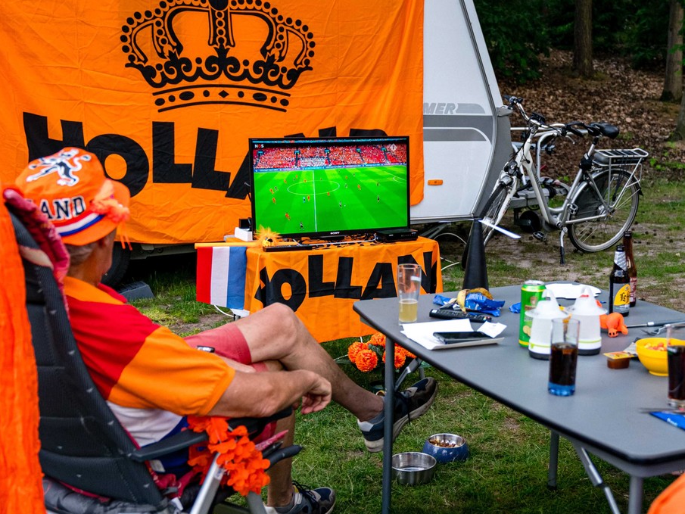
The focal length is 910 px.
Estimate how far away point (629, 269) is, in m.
3.29
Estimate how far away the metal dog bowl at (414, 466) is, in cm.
365.2
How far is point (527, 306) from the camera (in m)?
3.01
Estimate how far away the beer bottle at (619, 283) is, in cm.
321.9
